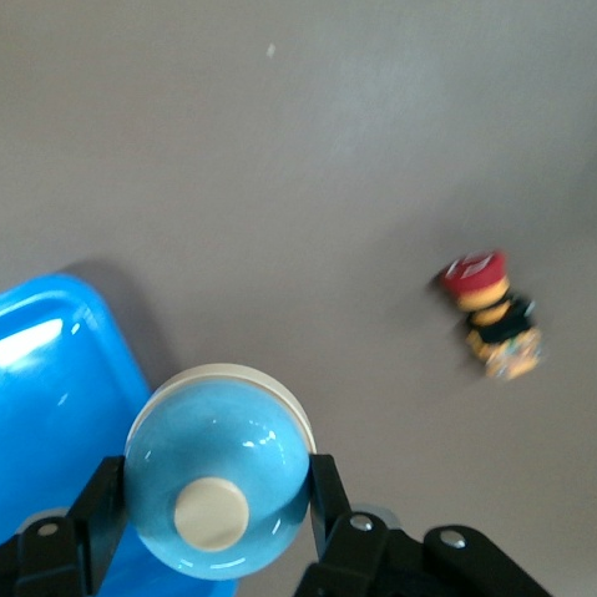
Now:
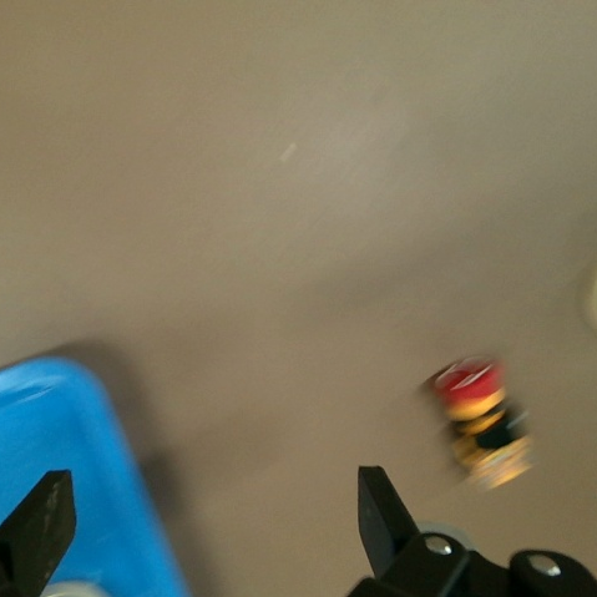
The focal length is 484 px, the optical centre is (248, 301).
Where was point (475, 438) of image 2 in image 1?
[490, 329]
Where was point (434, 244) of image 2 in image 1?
[436, 128]
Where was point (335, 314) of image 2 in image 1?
[335, 211]
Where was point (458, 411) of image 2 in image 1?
[468, 302]
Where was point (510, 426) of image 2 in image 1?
[527, 313]
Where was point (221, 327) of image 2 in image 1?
[218, 234]
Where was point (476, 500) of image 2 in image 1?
[498, 395]
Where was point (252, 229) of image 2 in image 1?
[241, 130]
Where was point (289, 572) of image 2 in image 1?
hidden
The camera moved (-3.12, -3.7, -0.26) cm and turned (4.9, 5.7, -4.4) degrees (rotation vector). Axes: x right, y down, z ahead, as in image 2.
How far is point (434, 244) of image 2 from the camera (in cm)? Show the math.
Match in image 1: (436, 128)
Lens distortion: small
Without the rotation = (436, 128) rotated by (-4.9, -5.7, 4.4) degrees = (389, 190)
Disparity in y = 190 - 244 = -54 px
Pixels from centre = 190 - 301 = -111 px
Depth = (focal length * move down - pixels from centre * move ahead) / disparity = (484 * (-3.7) - (-111) * (-0.26)) / (-54) = (-1790.8 - 28.86) / (-54) = -1819.66 / (-54) = 33.7 cm
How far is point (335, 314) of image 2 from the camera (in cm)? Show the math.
Match in image 1: (335, 211)
Lens distortion: small
Without the rotation = (335, 211) rotated by (-4.9, -5.7, 4.4) degrees = (290, 259)
Disparity in y = 259 - 314 = -55 px
Pixels from centre = 259 - 301 = -42 px
Depth = (focal length * move down - pixels from centre * move ahead) / disparity = (484 * (-3.7) - (-42) * (-0.26)) / (-55) = (-1790.8 - 10.92) / (-55) = -1801.72 / (-55) = 32.8 cm
